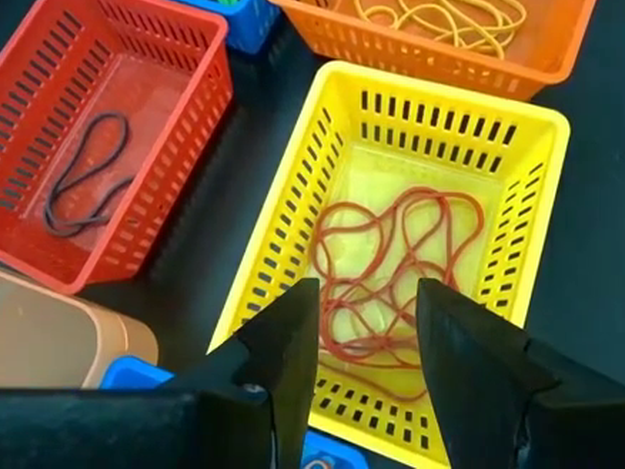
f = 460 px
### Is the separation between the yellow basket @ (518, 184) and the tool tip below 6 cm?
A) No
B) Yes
A

